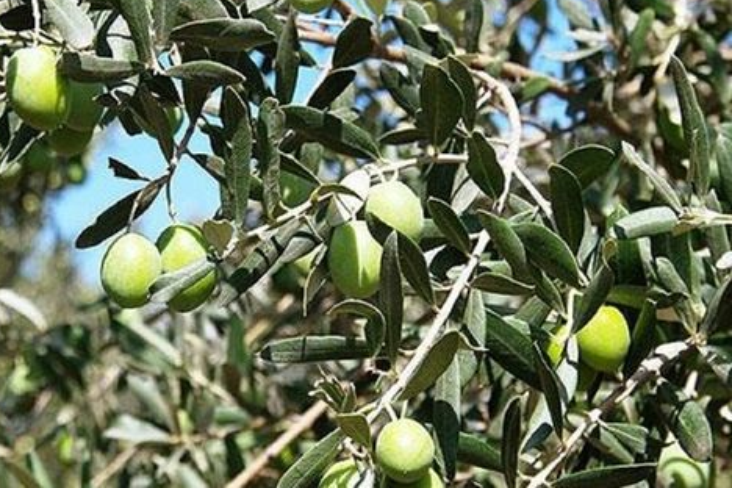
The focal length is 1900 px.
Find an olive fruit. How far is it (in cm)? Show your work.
Location: (36, 88)
Edges: (25, 49), (49, 130)
Size in the image = sqrt((49 - 25)^2 + (130 - 49)^2) = 84 px
Real size: about 2.2 cm
Depth = focal length * real size / size in the image = 1900 * 2.2 / 84 = 49.8 cm
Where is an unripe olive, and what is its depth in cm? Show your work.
Location: (185, 255)
Edges: (175, 224), (196, 307)
Size in the image = sqrt((196 - 175)^2 + (307 - 224)^2) = 86 px
Real size: about 2.4 cm
Depth = focal length * real size / size in the image = 1900 * 2.4 / 86 = 53.0 cm
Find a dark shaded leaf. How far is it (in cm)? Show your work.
Location: (693, 129)
Edges: (678, 58), (706, 193)
Size in the image = sqrt((706 - 678)^2 + (193 - 58)^2) = 138 px
Real size: about 4.0 cm
Depth = focal length * real size / size in the image = 1900 * 4.0 / 138 = 55.1 cm
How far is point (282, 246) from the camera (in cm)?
54.4
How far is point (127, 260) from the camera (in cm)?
52.7
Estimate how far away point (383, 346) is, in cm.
52.1
